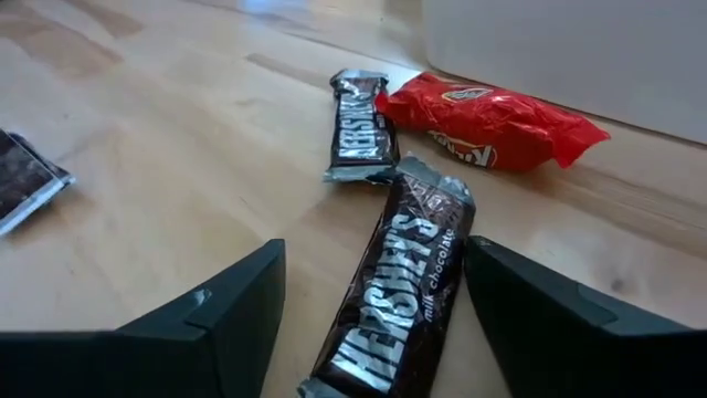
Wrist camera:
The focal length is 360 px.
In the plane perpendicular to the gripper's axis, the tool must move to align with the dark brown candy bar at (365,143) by 0.5 centimeters to the left and 2.7 centimeters up.
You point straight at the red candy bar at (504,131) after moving 4.2 centimeters to the right and 3.3 centimeters up.
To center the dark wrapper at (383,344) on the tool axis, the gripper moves 0.3 centimeters to the left and 0.5 centimeters down.
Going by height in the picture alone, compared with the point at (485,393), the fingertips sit higher.
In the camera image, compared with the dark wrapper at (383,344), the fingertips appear higher.
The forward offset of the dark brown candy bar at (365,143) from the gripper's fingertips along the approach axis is 3.7 centimeters.
